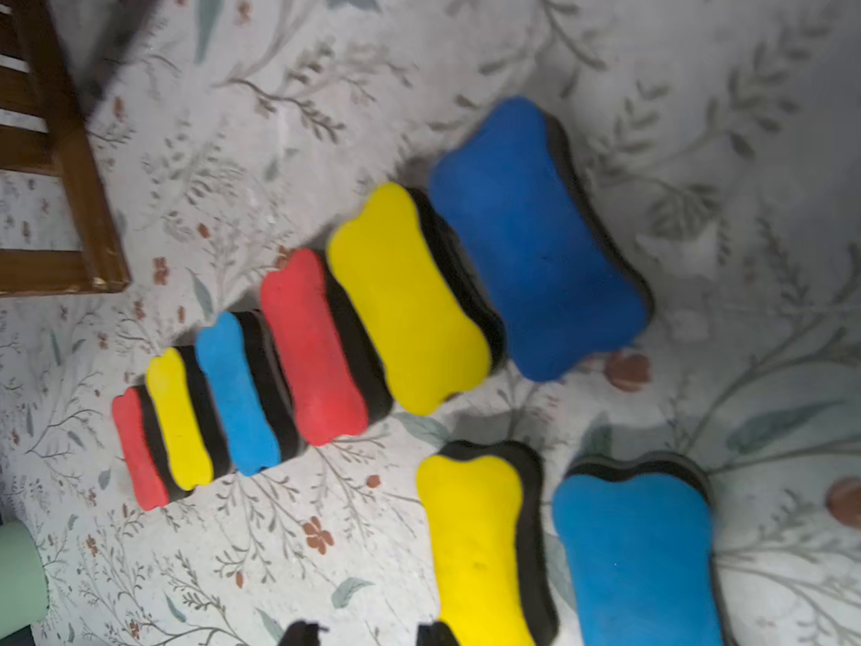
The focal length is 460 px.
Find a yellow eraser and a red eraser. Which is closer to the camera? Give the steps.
Yellow eraser: pixel (430, 344), depth ~ 15.3 cm
Red eraser: pixel (325, 396), depth ~ 18.3 cm
Depths: 15.3 < 18.3
Closer to the camera: yellow eraser
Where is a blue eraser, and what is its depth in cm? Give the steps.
Position in the image: (568, 295)
Edge pixels: (477, 130), (595, 351)
Size in the image = sqrt((595 - 477)**2 + (351 - 130)**2) = 251 px
Actual size ~ 6.6 cm
Depth = focal length * actual size / size in the image = 460 * 6.6 / 251 = 12.1 cm
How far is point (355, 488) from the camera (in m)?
0.208
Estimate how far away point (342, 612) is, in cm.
22.6
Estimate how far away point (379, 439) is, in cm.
19.7
